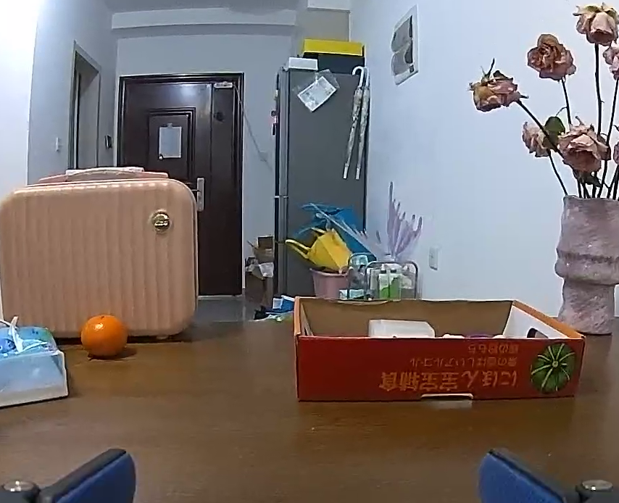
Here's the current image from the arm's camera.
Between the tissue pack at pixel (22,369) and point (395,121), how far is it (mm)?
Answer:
Close to 2590 millimetres.
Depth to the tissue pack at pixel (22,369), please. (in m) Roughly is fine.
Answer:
Looks like 0.51 metres.
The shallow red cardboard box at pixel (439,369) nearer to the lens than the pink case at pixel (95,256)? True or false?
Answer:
True.
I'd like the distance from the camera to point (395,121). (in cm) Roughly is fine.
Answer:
Roughly 284 centimetres from the viewpoint.
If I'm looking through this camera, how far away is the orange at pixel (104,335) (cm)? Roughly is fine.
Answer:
68 centimetres from the camera.
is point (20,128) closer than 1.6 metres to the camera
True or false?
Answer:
False.
